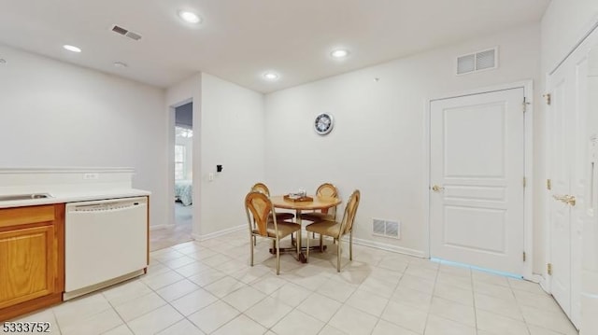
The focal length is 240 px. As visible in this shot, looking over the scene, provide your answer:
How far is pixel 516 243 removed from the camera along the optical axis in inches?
99.7

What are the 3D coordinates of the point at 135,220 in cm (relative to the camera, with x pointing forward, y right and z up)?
(245, -170, -55)

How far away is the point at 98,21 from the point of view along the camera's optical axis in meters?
2.46

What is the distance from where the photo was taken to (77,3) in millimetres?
2186

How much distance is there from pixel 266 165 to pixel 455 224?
10.9 ft

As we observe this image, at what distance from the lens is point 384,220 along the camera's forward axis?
3389 millimetres

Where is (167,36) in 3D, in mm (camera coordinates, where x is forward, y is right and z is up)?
(2756, -1533, 1528)

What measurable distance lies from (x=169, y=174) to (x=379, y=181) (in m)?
3.92

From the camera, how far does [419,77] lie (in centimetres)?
312

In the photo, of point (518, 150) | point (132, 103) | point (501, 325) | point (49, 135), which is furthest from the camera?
point (132, 103)

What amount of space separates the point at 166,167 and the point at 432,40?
4.81 metres

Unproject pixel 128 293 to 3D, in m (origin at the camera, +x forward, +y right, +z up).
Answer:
(2.21, -1.60, -1.18)

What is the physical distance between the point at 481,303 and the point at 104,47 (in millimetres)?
4987

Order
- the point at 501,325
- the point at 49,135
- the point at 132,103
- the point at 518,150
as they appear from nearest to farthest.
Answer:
the point at 501,325 → the point at 518,150 → the point at 49,135 → the point at 132,103

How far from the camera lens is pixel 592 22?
1.51 meters

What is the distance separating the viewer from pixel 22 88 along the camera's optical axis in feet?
10.3

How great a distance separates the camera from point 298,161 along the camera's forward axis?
14.3 ft

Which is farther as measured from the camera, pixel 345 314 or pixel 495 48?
pixel 495 48

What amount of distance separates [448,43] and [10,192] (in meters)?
4.92

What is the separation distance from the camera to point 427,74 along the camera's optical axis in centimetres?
307

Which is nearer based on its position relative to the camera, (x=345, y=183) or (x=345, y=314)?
(x=345, y=314)

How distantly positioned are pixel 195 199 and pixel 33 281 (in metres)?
2.04

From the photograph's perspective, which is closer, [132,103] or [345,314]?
[345,314]
